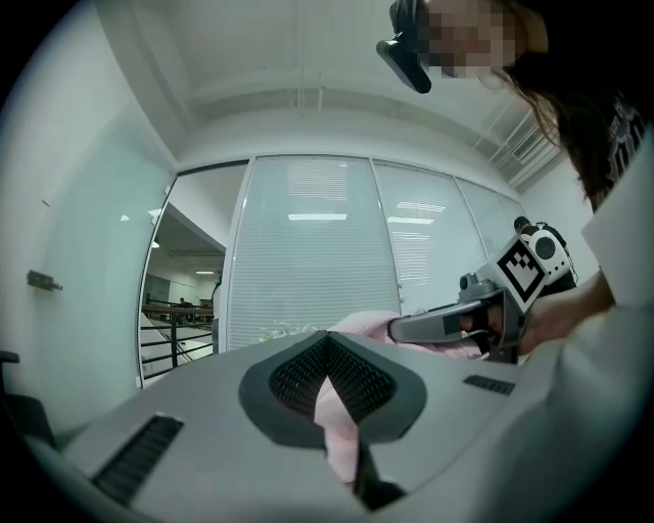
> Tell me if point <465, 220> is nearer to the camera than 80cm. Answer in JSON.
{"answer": false}
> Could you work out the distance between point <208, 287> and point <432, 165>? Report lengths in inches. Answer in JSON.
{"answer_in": 247.4}
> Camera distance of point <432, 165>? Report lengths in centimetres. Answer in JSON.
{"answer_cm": 143.4}
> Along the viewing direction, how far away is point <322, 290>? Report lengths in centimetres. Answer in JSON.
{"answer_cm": 93.2}
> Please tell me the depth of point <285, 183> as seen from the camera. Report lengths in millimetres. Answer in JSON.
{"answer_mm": 1156}
